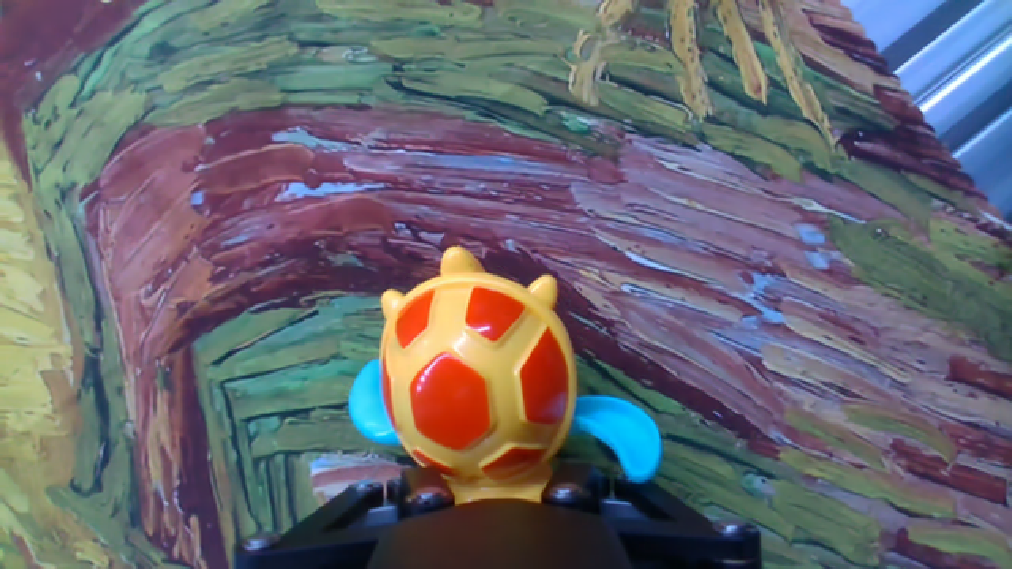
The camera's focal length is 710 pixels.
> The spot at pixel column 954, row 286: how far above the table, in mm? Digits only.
0
